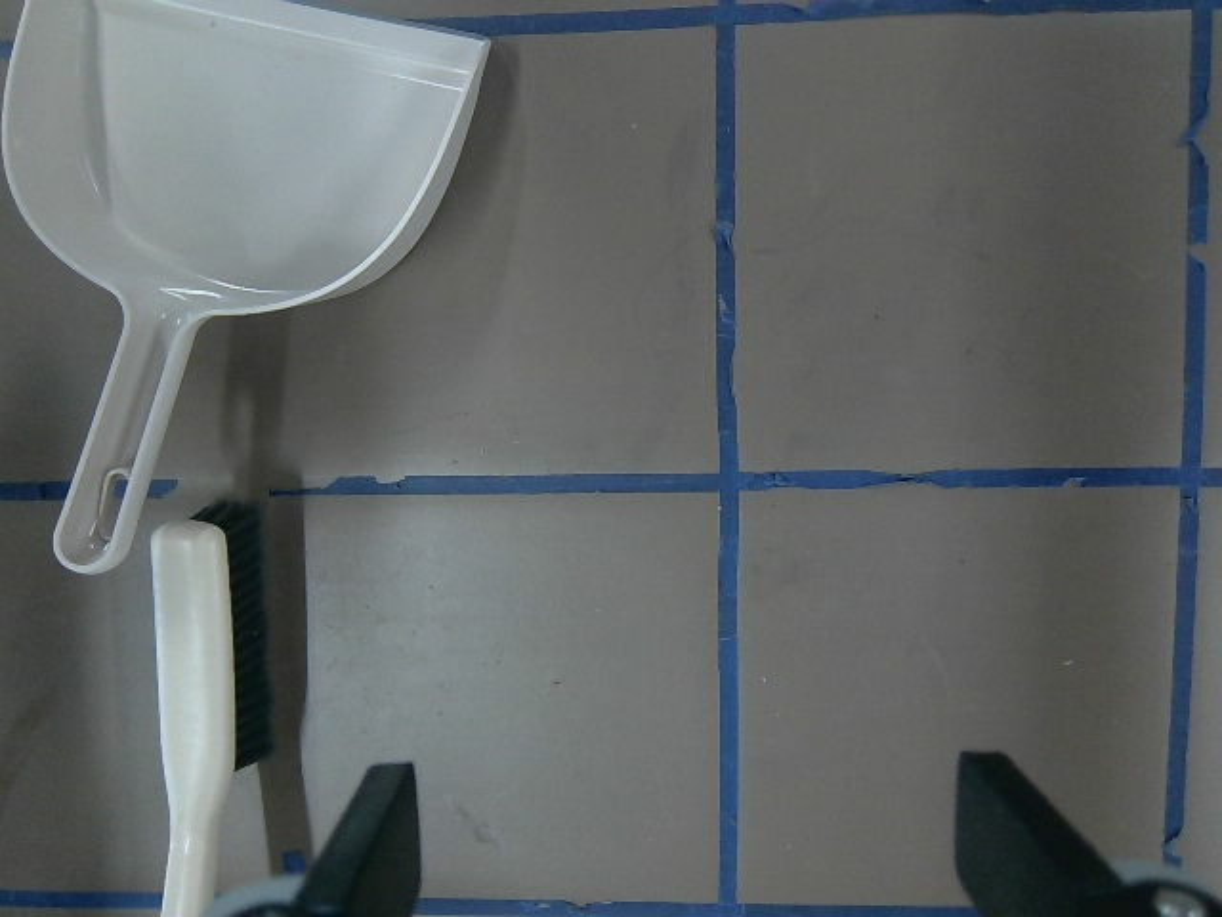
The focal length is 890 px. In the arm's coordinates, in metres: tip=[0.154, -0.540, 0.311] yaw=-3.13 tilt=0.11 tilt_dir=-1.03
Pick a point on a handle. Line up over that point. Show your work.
Handle: at (96, 530)
Spot straight below the gripper: (672, 555)
Offset right in the image ≈ -0.263 m
Offset up in the image ≈ 0.027 m
Image right, in the arm's axes = (cos(yaw), sin(yaw)) = (cos(-3.13), sin(-3.13)) = (-1.000, -0.012)
Image up, in the arm's axes = (-sin(yaw), cos(yaw)) = (0.012, -1.000)
Move = offset right × image right + offset up × image up = -0.263 × (-1.000, -0.012) + 0.027 × (0.012, -1.000) = (0.263, -0.024) m
Target = tip + move = (0.154, -0.540) + (0.263, -0.024) = (0.417, -0.564) m
Distance to move = √(0.263² + (-0.024)²) = 0.264 m
Already lined up (within 0.02 m)? 0.264 ≥ 0.02, so no
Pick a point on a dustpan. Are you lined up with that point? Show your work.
Dustpan: at (222, 157)
Spot straight below the gripper: (672, 555)
Offset right in the image ≈ -0.233 m
Offset up in the image ≈ 0.217 m
Image right, in the arm's axes = (cos(yaw), sin(yaw)) = (cos(-3.13), sin(-3.13)) = (-1.000, -0.012)
Image up, in the arm's axes = (-sin(yaw), cos(yaw)) = (0.012, -1.000)
Move = offset right × image right + offset up × image up = -0.233 × (-1.000, -0.012) + 0.217 × (0.012, -1.000) = (0.236, -0.214) m
Target = tip + move = (0.154, -0.540) + (0.236, -0.214) = (0.390, -0.754) m
Distance to move = √(0.236² + (-0.214)²) = 0.319 m
Lined up (within 0.02 m)? 0.319 ≥ 0.02, so no
